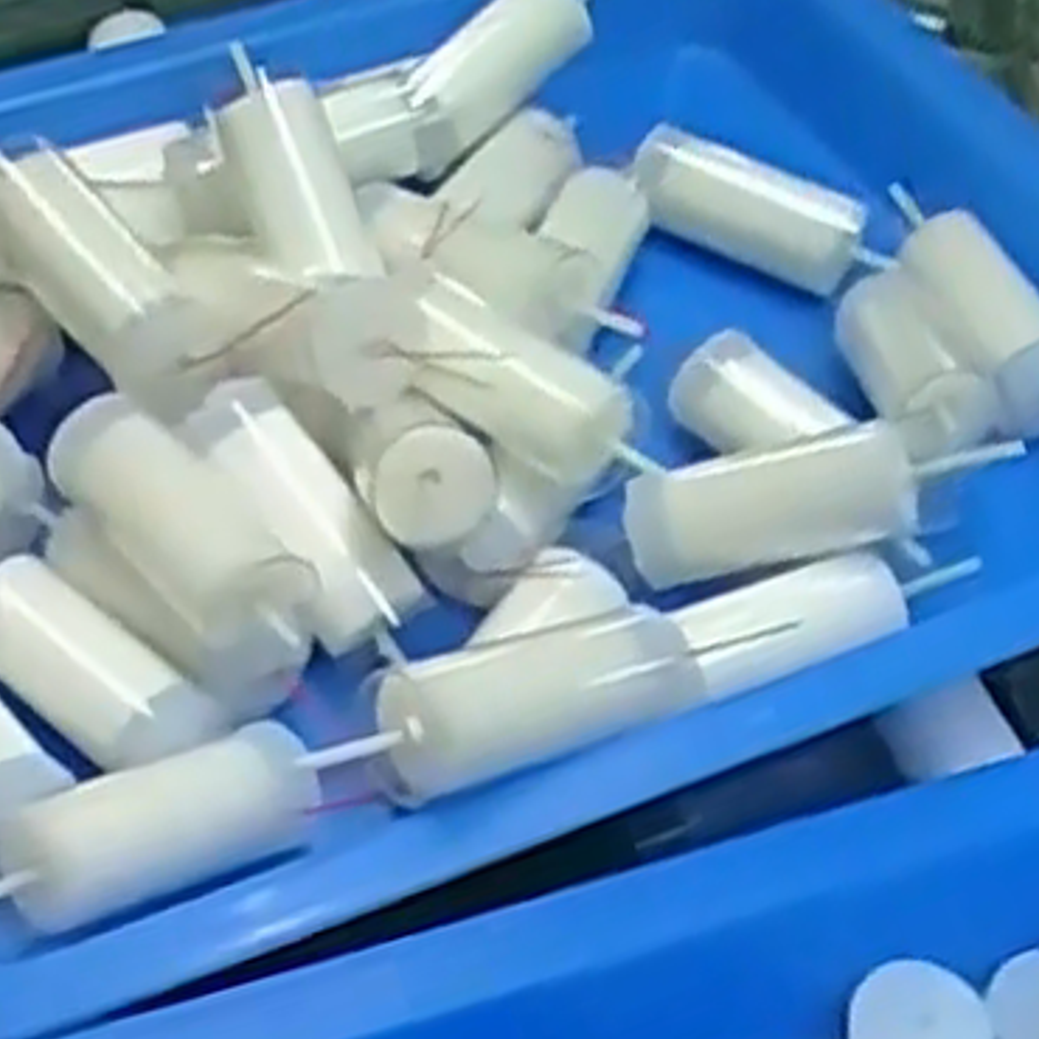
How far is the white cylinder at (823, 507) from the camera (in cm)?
32.6
